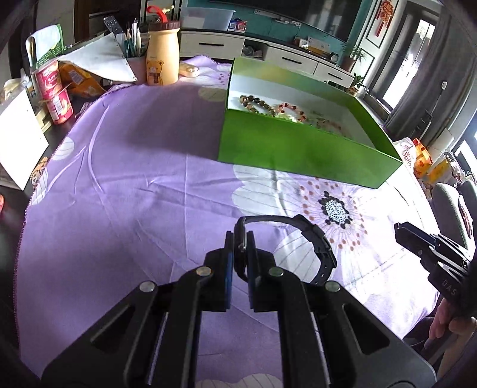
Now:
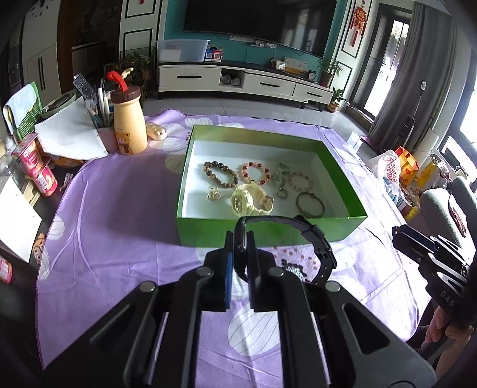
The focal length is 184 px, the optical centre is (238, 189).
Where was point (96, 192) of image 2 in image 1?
[118, 113]
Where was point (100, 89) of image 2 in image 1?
[135, 24]
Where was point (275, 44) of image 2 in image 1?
[300, 23]
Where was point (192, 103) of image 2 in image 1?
hidden
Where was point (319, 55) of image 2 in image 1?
[343, 40]
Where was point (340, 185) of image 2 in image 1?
[373, 135]
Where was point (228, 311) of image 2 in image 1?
[271, 239]
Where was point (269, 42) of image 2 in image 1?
[295, 20]
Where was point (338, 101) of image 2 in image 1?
[358, 87]
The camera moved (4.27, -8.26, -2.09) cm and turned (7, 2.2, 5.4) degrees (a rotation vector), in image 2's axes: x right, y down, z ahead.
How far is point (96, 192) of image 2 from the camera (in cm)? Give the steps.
In image 1: (118, 113)
Lens distortion: too large to triangulate
Depth by eye ~ 26.2 cm
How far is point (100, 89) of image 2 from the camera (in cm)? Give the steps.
In image 1: (135, 24)
Lens distortion: too large to triangulate
Depth by eye ~ 27.2 cm
